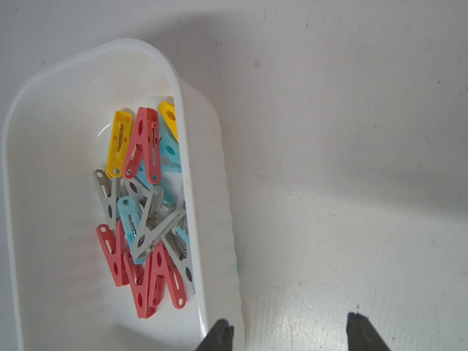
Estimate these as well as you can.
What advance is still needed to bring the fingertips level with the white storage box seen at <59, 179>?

13.1 cm

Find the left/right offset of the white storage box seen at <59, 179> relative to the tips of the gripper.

17.8 cm left

